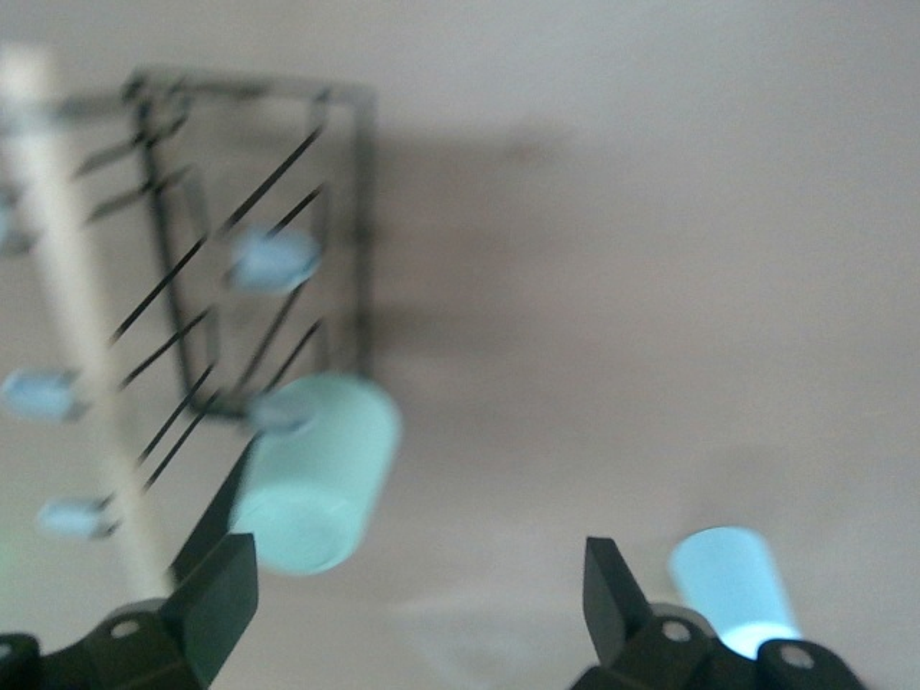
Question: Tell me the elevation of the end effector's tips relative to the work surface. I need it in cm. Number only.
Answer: 21.9

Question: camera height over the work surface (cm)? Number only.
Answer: 33.5

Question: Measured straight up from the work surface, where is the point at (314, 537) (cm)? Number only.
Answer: 15.8

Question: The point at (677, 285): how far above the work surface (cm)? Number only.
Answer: 0.0

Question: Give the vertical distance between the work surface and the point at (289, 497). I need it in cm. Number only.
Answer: 15.6

